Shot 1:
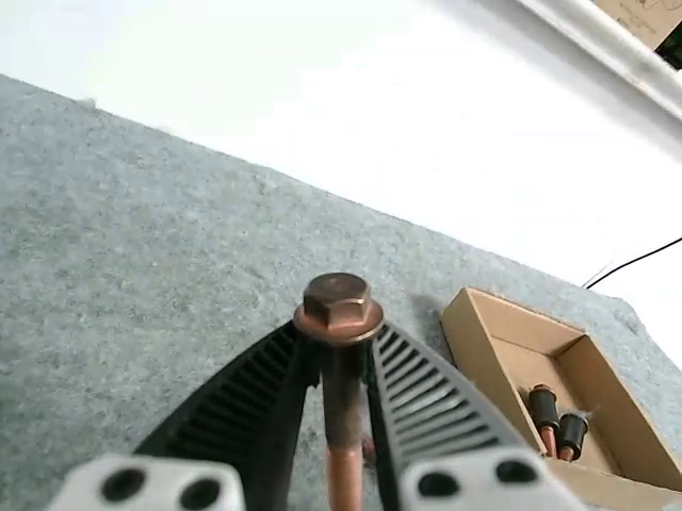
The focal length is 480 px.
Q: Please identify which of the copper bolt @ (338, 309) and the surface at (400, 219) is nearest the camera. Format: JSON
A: {"result": "copper bolt @ (338, 309)"}
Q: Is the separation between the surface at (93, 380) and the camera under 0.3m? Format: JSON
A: {"result": true}
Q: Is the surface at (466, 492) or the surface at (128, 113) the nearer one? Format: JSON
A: {"result": "surface at (466, 492)"}
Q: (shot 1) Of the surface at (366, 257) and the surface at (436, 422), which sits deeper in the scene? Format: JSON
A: {"result": "surface at (366, 257)"}
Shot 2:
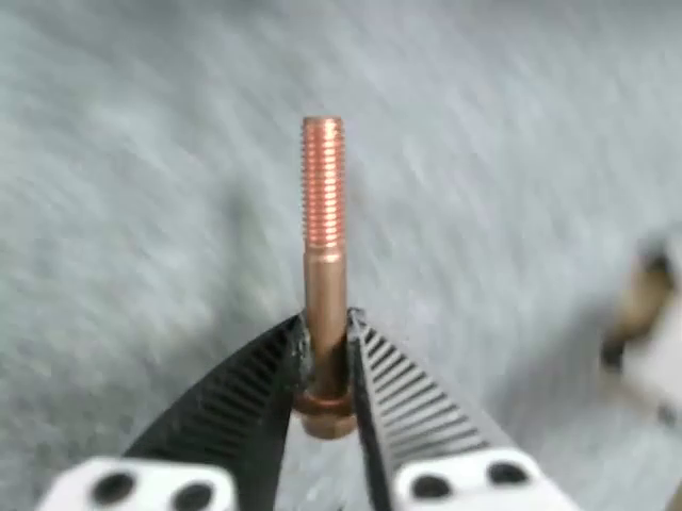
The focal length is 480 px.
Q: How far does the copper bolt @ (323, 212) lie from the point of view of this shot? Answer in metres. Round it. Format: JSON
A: {"result_m": 0.11}
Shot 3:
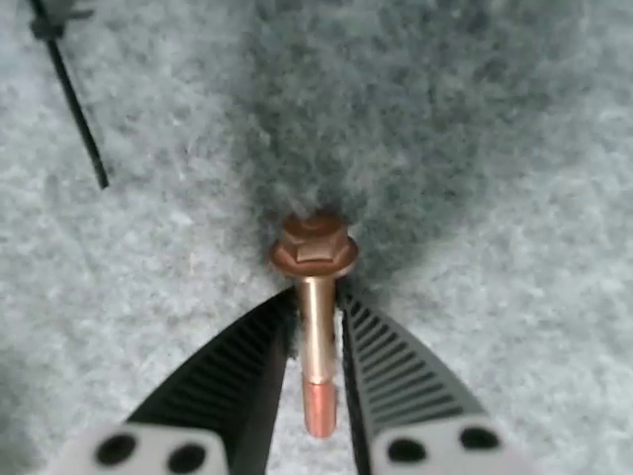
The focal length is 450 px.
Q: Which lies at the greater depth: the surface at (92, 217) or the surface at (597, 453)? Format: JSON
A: {"result": "surface at (597, 453)"}
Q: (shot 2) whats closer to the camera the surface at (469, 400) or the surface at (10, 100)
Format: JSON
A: {"result": "surface at (469, 400)"}
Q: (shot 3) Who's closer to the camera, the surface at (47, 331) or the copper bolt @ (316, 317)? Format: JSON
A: {"result": "copper bolt @ (316, 317)"}
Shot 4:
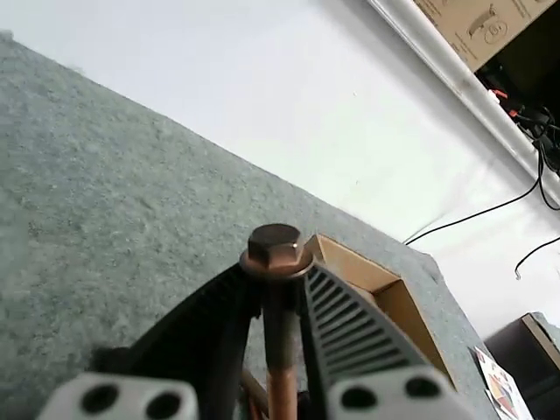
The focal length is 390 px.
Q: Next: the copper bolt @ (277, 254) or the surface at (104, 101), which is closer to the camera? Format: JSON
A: {"result": "copper bolt @ (277, 254)"}
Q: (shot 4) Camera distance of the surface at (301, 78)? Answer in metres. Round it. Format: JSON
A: {"result_m": 0.48}
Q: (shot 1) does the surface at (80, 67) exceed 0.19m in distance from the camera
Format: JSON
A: {"result": true}
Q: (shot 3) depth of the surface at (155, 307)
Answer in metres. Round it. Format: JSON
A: {"result_m": 0.14}
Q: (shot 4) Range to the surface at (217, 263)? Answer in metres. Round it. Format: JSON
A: {"result_m": 0.34}
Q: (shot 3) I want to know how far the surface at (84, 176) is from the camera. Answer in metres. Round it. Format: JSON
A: {"result_m": 0.12}
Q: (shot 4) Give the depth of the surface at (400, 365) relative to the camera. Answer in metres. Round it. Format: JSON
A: {"result_m": 0.08}
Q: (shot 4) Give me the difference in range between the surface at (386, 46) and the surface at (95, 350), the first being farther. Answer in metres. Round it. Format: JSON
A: {"result_m": 0.27}
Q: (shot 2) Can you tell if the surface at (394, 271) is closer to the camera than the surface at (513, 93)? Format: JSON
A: {"result": false}
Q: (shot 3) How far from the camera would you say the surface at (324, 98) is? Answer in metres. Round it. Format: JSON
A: {"result_m": 0.11}
